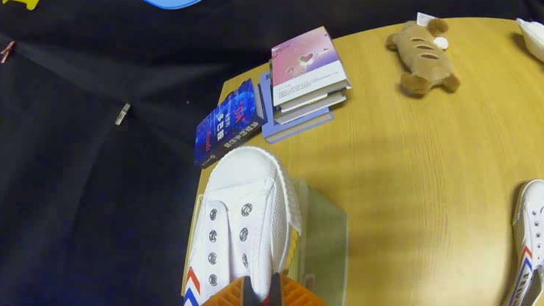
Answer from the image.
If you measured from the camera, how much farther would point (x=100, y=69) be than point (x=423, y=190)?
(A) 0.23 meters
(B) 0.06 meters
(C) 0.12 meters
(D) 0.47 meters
(D) 0.47 meters
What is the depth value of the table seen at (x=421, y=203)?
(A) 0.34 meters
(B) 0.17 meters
(A) 0.34 meters
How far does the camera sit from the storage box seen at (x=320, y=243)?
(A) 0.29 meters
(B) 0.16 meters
(A) 0.29 meters
